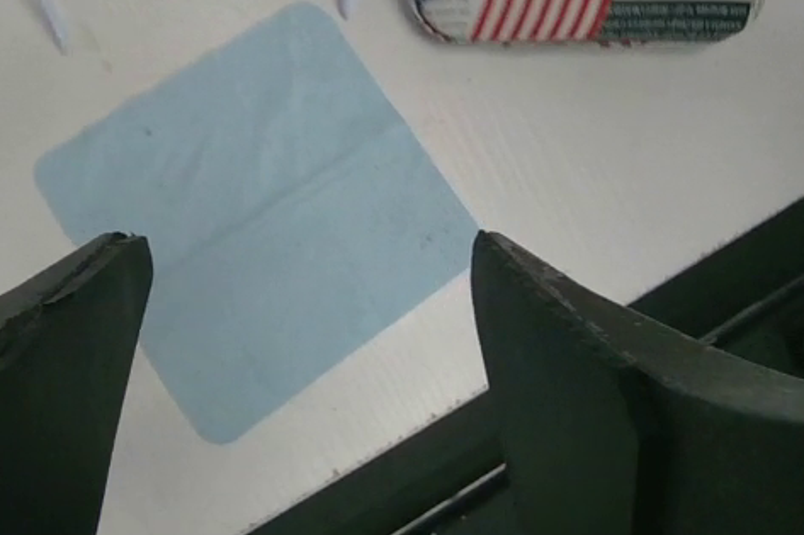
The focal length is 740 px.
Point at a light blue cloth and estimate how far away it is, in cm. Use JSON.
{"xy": [259, 165], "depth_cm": 30.0}
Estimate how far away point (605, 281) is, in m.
0.311
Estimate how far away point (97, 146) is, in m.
0.293
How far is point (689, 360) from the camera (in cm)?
8.4
